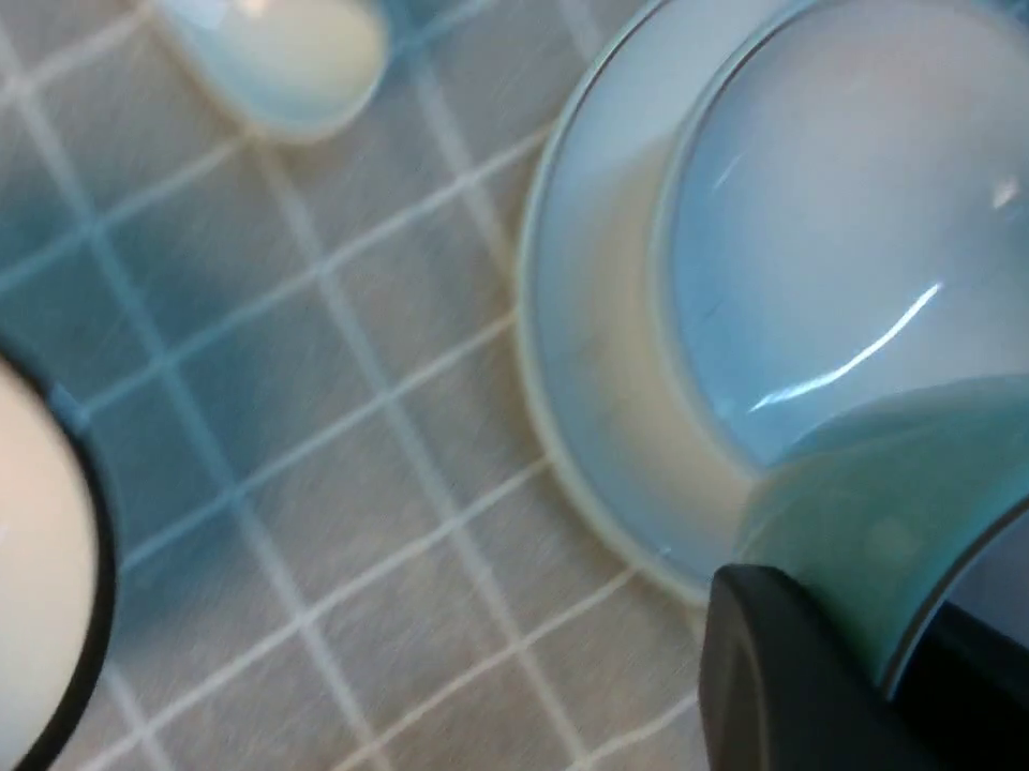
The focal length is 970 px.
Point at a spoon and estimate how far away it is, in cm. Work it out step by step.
Pixel: (286, 55)
Edges: (194, 71), (384, 71)
Span in the image = 384 − 194 = 190 px
Physical span ≈ 4.8 cm
Distance = focal length × physical span / span in the image = 970 × 4.8 / 190 = 24.5 cm
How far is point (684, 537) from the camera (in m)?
0.260
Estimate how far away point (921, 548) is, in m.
0.099
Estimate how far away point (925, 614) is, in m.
0.095
